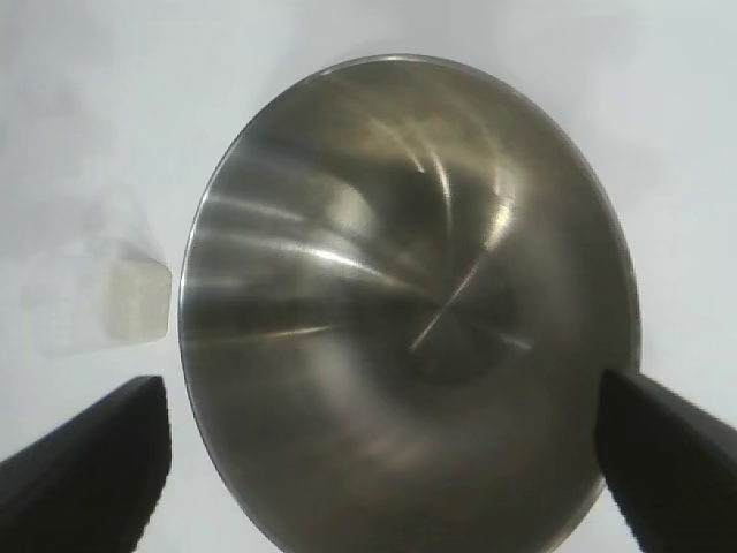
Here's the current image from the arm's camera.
What is the direct line distance between the bowl seen at <403, 323> and the scoop seen at <127, 295>? 23.7 cm
Ranking the bowl seen at <403, 323> and the scoop seen at <127, 295> by distance from the camera, which comes out farther? the scoop
The spot at pixel <80, 166> closer than 60 cm to the lens? yep
nearer the camera? the spot at pixel <232, 116> or the spot at pixel <323, 372> the spot at pixel <323, 372>
Okay, how far behind the spot at pixel <278, 68> does the spot at pixel <40, 174> sit? 12.0 cm
What's the distance to the spot at pixel <275, 27> from the camera position? 40.5 cm
Please tell me the depth of the spot at pixel <708, 225> as seen from the camera. 26.5 cm
Could you tell me how far apart the spot at pixel <323, 372> and the spot at pixel <278, 68> really are? 20.9 cm
